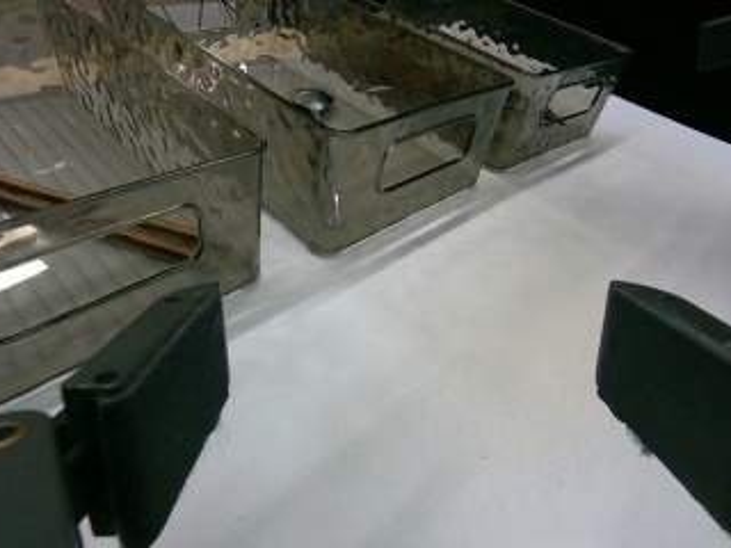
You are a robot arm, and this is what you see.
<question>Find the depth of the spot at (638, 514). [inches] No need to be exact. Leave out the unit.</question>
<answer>8</answer>
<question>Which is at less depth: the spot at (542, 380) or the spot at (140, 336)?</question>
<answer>spot at (140, 336)</answer>
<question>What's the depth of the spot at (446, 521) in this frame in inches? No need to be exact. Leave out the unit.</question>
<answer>7</answer>
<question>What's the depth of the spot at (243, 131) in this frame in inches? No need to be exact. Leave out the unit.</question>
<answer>8</answer>
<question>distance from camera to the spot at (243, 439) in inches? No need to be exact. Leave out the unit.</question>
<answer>8</answer>
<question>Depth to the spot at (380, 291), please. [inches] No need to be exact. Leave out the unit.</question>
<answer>10</answer>
